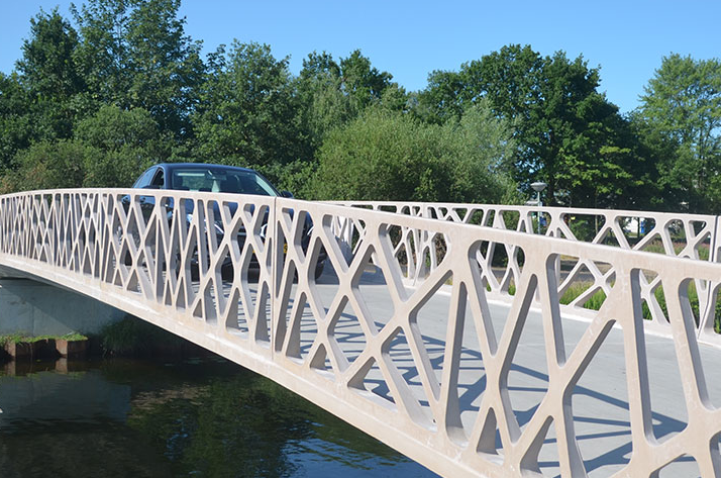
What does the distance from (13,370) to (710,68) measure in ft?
176

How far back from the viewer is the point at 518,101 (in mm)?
49180

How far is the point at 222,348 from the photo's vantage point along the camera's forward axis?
28.3ft

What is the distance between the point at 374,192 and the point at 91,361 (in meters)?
14.0

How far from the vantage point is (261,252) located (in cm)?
772

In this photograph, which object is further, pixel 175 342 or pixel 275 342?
pixel 175 342

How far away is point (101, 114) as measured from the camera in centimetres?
4386

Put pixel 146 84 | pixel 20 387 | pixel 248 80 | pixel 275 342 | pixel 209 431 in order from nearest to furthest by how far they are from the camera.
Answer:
pixel 275 342, pixel 209 431, pixel 20 387, pixel 248 80, pixel 146 84

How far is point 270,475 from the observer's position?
1284cm

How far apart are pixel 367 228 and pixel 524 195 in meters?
44.2

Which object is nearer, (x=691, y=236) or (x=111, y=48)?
(x=691, y=236)

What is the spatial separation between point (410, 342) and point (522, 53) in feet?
153

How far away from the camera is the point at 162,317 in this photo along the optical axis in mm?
10182

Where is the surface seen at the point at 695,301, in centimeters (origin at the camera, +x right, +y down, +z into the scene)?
(724, 135, 1893)

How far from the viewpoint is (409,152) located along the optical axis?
3270 cm

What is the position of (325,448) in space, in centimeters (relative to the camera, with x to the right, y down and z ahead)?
(-55, 335, 1423)

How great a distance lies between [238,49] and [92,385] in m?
26.6

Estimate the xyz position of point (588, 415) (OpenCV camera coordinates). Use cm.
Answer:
(163, 127, 629)

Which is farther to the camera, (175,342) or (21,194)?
(175,342)

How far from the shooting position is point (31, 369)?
2052 cm

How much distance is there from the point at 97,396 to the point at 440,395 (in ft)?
46.6

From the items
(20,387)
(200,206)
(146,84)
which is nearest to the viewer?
(200,206)

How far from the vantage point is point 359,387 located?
644cm
